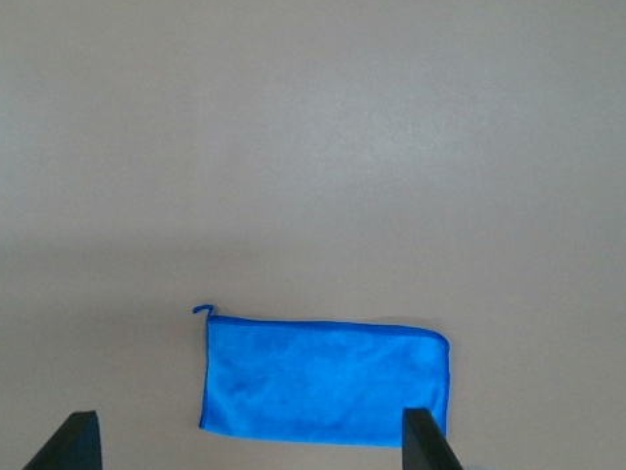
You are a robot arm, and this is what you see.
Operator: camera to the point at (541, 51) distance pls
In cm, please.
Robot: 59.3 centimetres.
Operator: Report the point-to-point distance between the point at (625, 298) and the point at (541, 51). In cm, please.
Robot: 30.9 centimetres.
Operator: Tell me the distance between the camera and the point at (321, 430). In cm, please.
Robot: 63.2 centimetres.
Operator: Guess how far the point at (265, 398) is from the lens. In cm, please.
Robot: 62.6 centimetres.
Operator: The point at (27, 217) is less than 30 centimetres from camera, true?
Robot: No.
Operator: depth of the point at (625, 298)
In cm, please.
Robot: 63.0 centimetres.
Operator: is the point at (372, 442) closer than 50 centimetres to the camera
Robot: No.
